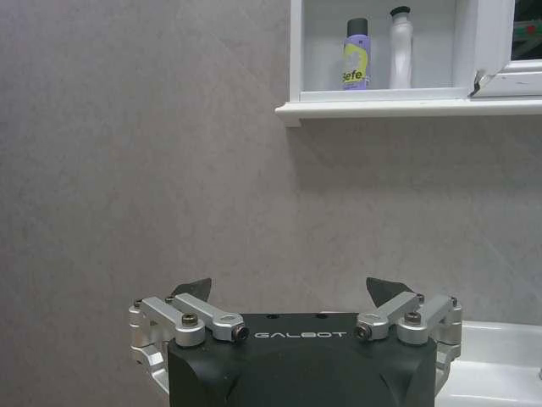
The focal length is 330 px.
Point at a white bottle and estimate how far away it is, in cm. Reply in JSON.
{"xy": [401, 27], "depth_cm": 54.8}
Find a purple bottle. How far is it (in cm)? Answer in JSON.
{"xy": [356, 54], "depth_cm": 54.0}
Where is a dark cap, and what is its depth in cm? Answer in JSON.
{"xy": [358, 25], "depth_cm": 54.1}
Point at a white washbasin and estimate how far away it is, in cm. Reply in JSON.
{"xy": [495, 372], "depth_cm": 56.8}
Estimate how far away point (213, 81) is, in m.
0.67
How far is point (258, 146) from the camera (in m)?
0.66
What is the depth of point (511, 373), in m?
0.56
